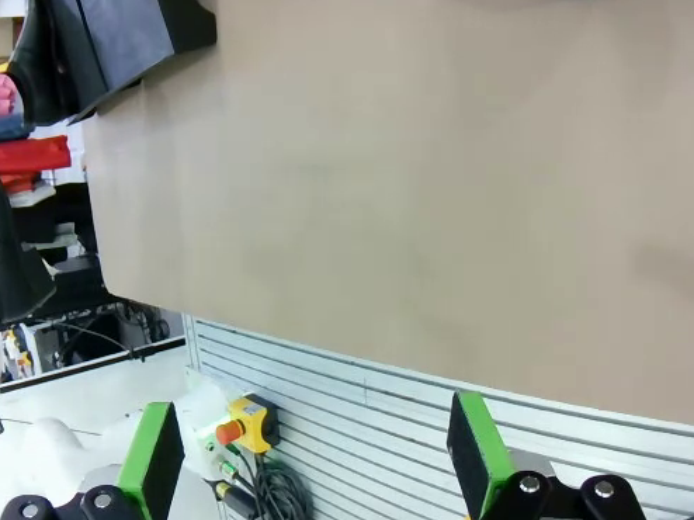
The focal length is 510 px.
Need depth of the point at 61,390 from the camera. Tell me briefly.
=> Approximately 103.9 centimetres.
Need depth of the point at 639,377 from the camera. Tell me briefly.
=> Approximately 30.4 centimetres.
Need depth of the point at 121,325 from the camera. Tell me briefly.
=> Approximately 341.2 centimetres.
